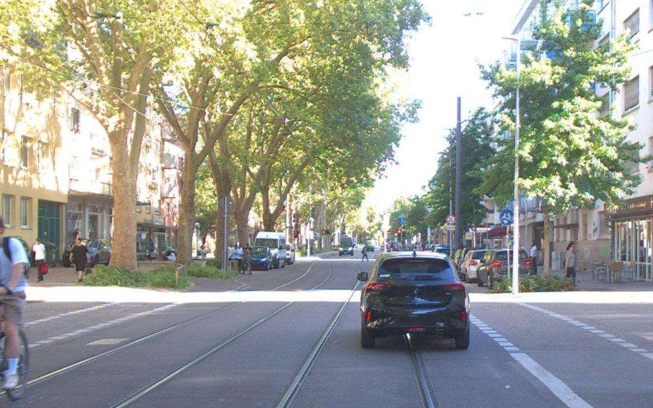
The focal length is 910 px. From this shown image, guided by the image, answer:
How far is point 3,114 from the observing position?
2063 inches

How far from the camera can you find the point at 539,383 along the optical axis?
1029 cm

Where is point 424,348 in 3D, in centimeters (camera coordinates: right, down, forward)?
(150, 211, 1384)

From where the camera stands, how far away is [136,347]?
1449 cm

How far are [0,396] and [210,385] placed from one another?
2.20 metres

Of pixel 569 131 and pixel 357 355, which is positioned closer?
pixel 357 355

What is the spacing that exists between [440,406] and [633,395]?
2397mm

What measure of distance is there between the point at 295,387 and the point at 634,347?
6.53 metres

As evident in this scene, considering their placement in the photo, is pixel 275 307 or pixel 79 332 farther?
pixel 275 307

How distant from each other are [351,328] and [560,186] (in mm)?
16854

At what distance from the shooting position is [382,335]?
13560mm

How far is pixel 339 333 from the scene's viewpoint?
53.9 ft

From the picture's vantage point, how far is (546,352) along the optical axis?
13.4 meters

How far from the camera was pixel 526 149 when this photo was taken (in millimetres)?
31184

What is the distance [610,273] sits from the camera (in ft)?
122

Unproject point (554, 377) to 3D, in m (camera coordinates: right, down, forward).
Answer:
(2.77, 2.01, 10.83)

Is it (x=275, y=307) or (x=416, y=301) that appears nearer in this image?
(x=416, y=301)

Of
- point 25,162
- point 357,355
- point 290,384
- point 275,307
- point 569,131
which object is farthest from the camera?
point 25,162

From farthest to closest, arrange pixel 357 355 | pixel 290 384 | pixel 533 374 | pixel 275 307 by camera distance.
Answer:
pixel 275 307, pixel 357 355, pixel 533 374, pixel 290 384

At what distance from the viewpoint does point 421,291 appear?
13.2 m

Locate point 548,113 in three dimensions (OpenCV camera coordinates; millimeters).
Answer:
(8054, -3155, 32732)

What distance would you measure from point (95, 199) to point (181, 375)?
58.7 metres

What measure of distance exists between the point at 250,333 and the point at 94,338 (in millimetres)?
2666
